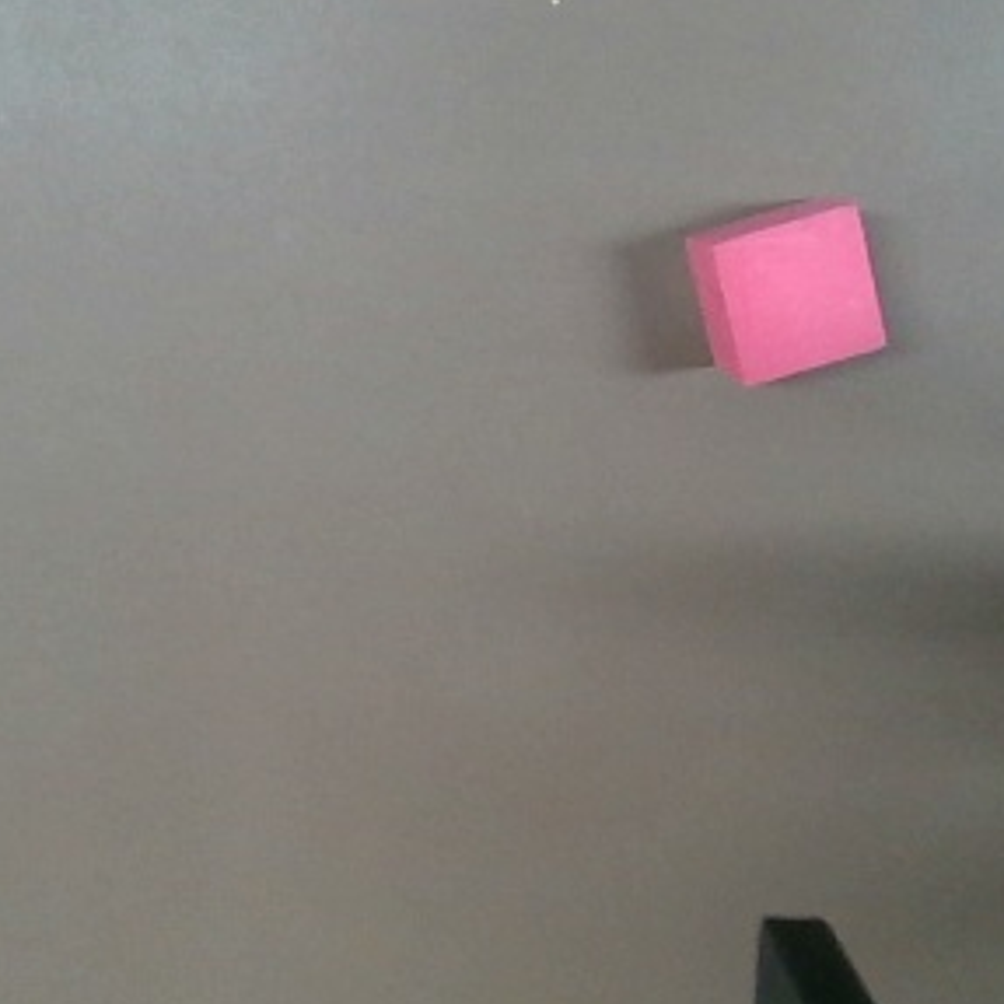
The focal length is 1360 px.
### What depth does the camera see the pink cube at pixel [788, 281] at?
The depth is 536 mm.

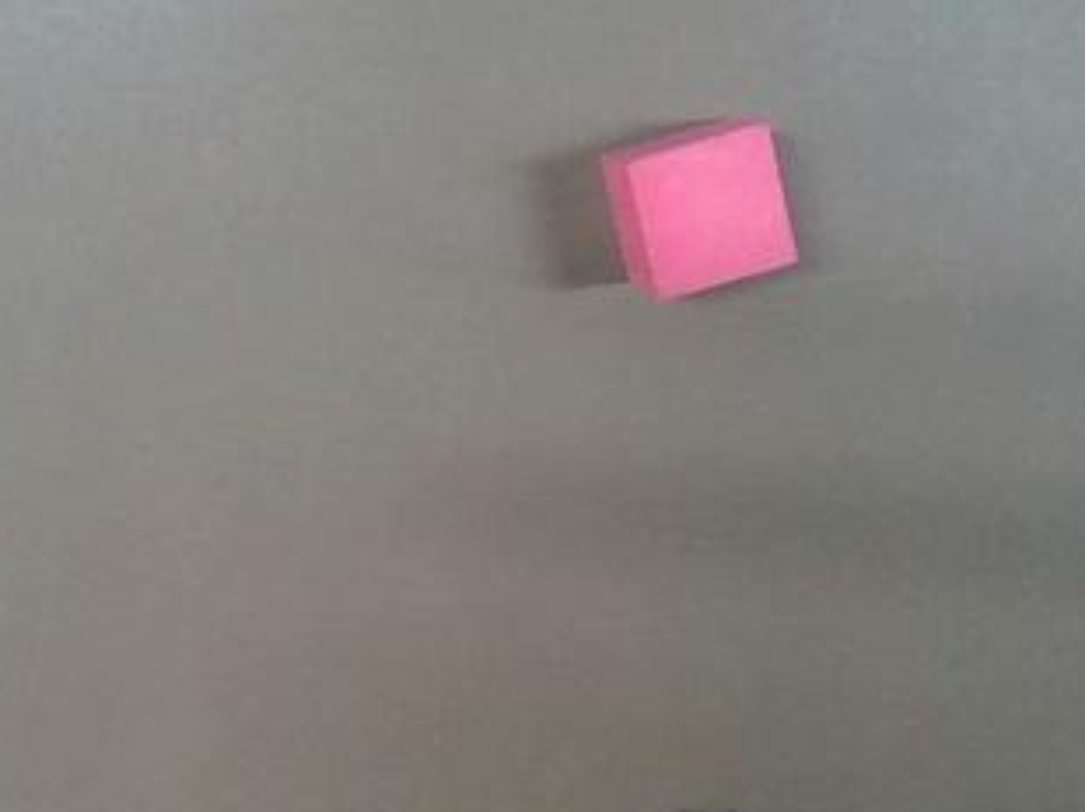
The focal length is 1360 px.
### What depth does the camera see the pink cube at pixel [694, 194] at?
The depth is 550 mm.

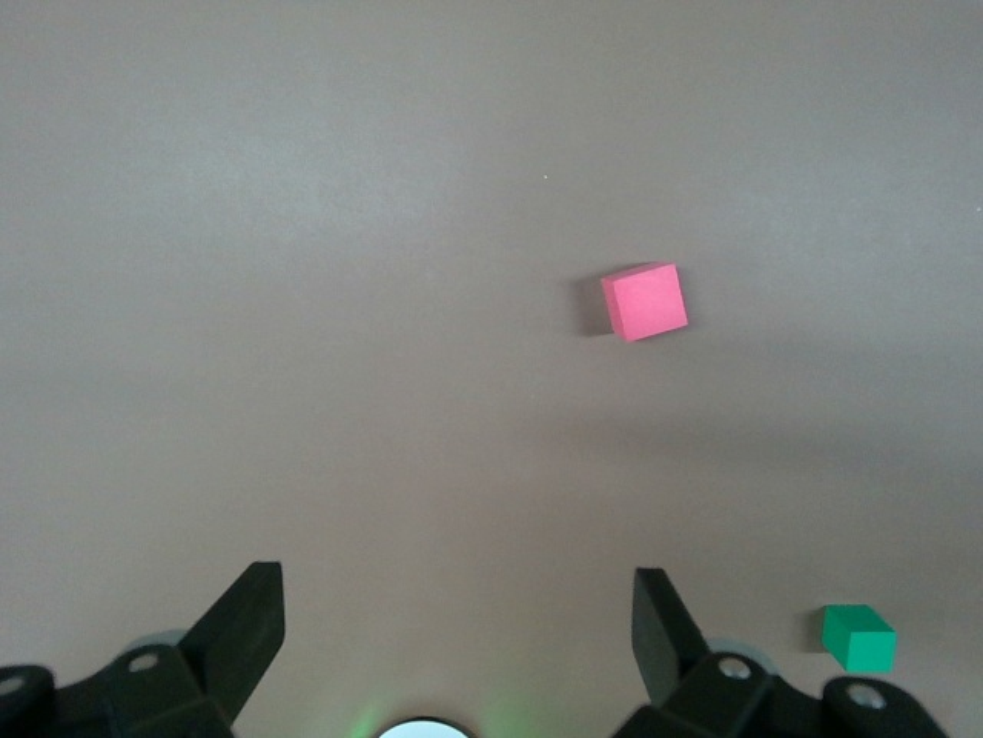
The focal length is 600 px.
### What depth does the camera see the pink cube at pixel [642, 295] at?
The depth is 549 mm.

